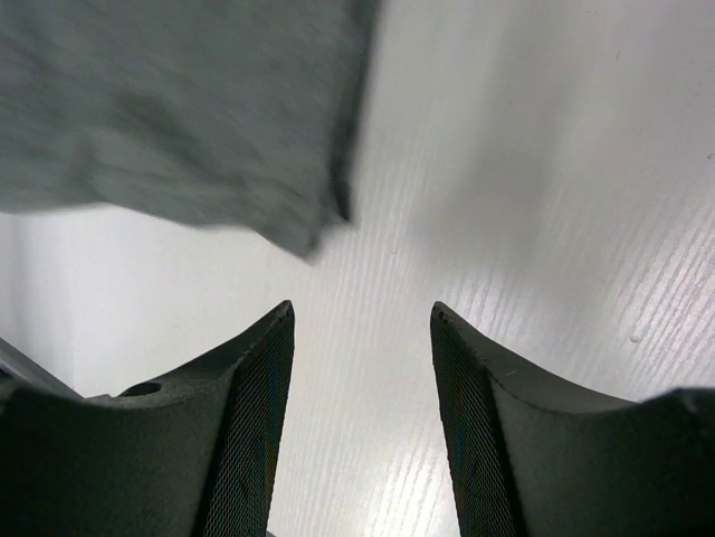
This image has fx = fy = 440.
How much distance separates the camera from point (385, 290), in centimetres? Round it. 25 centimetres, roughly.
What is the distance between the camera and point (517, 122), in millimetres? Close to 201 millimetres.
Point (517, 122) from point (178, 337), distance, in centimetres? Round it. About 28 centimetres apart.
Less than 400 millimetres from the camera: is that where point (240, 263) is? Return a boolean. true
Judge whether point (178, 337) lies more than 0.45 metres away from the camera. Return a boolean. false
